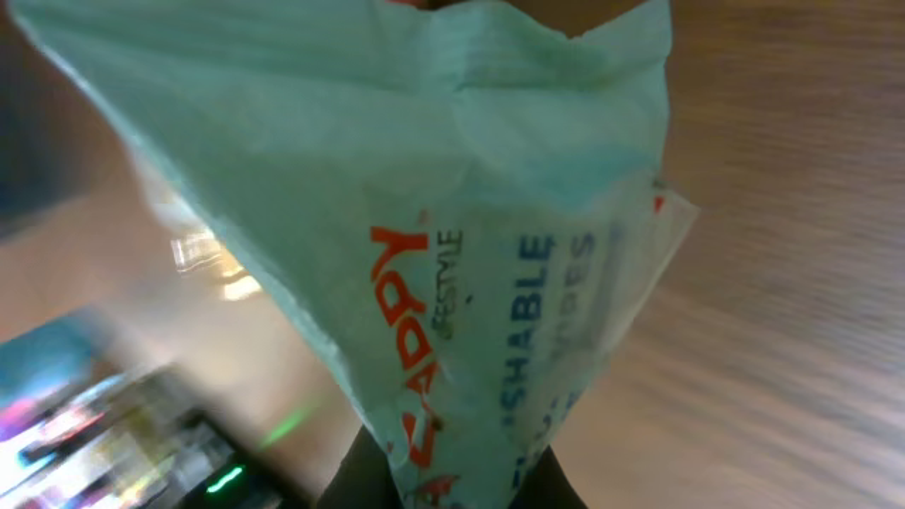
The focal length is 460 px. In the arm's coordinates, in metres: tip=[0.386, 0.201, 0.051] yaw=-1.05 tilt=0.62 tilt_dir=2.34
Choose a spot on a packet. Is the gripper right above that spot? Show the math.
Packet: pixel (434, 280)
Spot straight below the gripper: (563, 281)
Error right in the picture: about 0.001 m
Error up in the picture: about 0.038 m
Picture right, in the arm's axes = (cos(yaw), sin(yaw)) = (cos(-1.05), sin(-1.05)) = (0.498, -0.867)
Picture up, in the arm's axes = (-sin(yaw), cos(yaw)) = (0.867, 0.498)
Move = error right * picture right + error up * picture up = 0.001 * (0.498, -0.867) + 0.038 * (0.867, 0.498) = (0.033, 0.018) m
New position = tip + move = (0.386, 0.201) + (0.033, 0.018) = (0.419, 0.219) m
Length of the move = sqrt(0.033^2 + 0.018^2) = 0.038 m
Lined up (within 0.02 m)? 0.038 >= 0.02, so no
